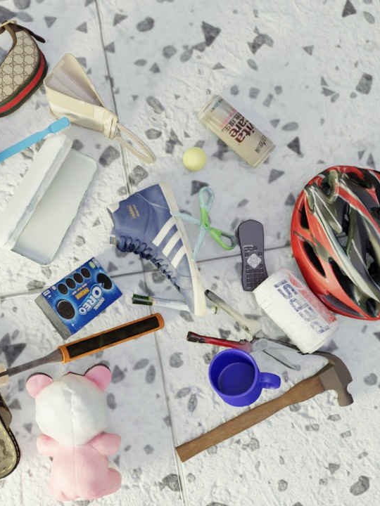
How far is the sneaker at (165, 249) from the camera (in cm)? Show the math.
Opposite edges: (153, 184), (196, 316)
Actual size across the view ≈ 22.6 cm
Size in pixels = √((196 − 153)² + (316 − 184)²) = 139 px
Focal length ≈ 650 px
Distance = focal length × actual size / size in pixels = 650 × 22.6 / 139 = 105.7 cm
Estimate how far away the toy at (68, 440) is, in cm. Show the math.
Opposite edges: (67, 372), (86, 500)
Actual size across the view ≈ 20.8 cm
Size in pixels = √((86 − 67)² + (500 − 372)²) = 129 px
Distance = focal length × actual size / size in pixels = 650 × 20.8 / 129 = 104.8 cm
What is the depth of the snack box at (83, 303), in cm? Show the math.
Opposite edges: (49, 319), (107, 274)
Actual size across the view ≈ 11.9 cm
Size in pixels = √((107 − 49)² + (319 − 274)²) = 73 px
Distance = focal length × actual size / size in pixels = 650 × 11.9 / 73 = 106.0 cm
